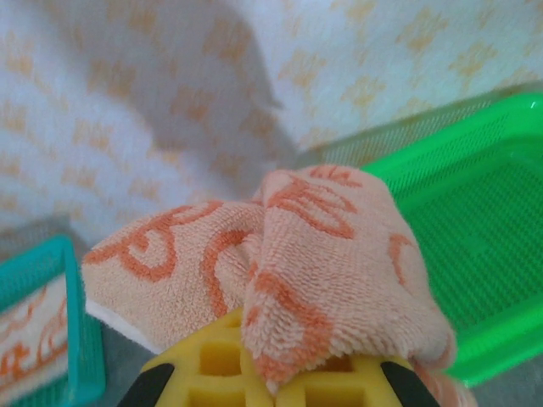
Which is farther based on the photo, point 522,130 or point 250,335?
point 522,130

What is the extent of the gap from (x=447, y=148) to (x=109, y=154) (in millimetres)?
476

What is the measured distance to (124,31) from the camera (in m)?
0.333

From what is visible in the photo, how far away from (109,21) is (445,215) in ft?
1.579

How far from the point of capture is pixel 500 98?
0.480 m

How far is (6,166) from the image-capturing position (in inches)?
18.01

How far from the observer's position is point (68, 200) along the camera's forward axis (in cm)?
53.2

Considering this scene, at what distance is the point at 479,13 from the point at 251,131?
30.2 cm

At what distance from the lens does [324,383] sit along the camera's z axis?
0.190ft

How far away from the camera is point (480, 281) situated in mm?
423

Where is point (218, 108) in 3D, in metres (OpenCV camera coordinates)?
(-0.073, -0.119, 0.428)

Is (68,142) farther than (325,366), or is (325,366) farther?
(68,142)

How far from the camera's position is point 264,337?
6.3 cm

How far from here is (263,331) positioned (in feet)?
0.208

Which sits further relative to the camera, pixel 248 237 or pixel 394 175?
pixel 394 175

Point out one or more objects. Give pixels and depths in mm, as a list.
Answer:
- towel [318, 255]: 77 mm

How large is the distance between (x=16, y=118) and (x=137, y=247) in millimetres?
413

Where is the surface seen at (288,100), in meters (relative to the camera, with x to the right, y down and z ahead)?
(0.018, -0.131, 0.432)
